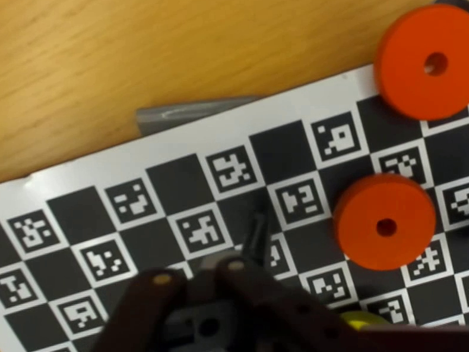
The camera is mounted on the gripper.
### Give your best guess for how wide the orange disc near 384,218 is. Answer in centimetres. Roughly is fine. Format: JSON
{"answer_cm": 4}

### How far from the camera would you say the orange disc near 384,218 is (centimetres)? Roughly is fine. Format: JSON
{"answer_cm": 16}

